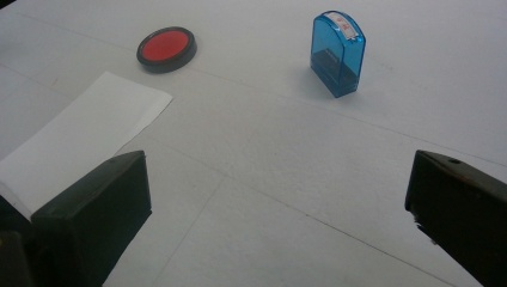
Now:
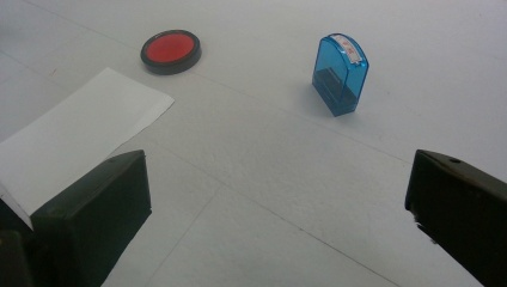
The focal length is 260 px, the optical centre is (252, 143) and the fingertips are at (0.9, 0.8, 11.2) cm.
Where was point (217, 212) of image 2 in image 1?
[221, 204]
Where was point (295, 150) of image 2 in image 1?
[298, 135]
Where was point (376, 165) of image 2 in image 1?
[381, 144]
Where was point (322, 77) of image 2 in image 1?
[319, 58]
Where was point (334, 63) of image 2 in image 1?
[330, 42]
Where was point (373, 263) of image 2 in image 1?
[384, 244]
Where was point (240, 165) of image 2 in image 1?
[242, 155]
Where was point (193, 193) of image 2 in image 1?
[196, 187]
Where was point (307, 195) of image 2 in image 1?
[312, 180]
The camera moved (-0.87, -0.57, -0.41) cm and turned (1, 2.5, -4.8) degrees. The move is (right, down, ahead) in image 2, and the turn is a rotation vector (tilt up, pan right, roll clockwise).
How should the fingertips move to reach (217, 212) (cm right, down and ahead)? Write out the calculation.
Same point in image 1: (221, 204)
Lens distortion: small
Corrected for the turn = (221, 204) rotated by (-1, -2.5, 4.8) degrees = (204, 206)
Parallax in x = 204 − 217 = -13 px
Pixels from centre = 204 − 252 = -48 px
Depth = (focal length × move right − pixels from centre × move ahead) / parallax = (260 × (-0.87) − (-48) × (-0.41)) / (-13) = (-226.2 − 19.68) / (-13) = -245.88 / (-13) = 18.9 cm
Right of the camera = (x − centre x) × depth / focal length = (217 − 252) × 18.9 / 260 = -2.5 cm
Down from the camera = (y − centre y) × depth / focal length = (212 − 143) × 18.9 / 260 = 5.0 cm
Offset = (right, down, depth) − fingertips = (-2.5, 5.0, 18.9) − (0.9, 0.8, 11.2) = (-3.4, 4.2, 7.7) cm
Would closing now pinch that exact spot? no
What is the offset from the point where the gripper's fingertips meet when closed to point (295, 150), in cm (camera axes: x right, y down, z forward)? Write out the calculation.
Same point in image 1: (298, 135)
Lens distortion: small
Corrected for the turn = (298, 135) rotated by (-1, -2.5, 4.8) degrees = (287, 143)
Parallax in x = 287 − 295 = -8 px, too small to triangulate
Estimated depth ≈ 22.0 cm
Right of the camera = (x − centre x) × depth / focal length = (295 − 252) × 22.0 / 260 = 3.6 cm
Down from the camera = (y − centre y) × depth / focal length = (150 − 143) × 22.0 / 260 = 0.6 cm
Offset = (right, down, depth) − fingertips = (3.6, 0.6, 22.0) − (0.9, 0.8, 11.2) = (2.7, -0.2, 10.8) cm
Would closing now pinch that exact spot? no
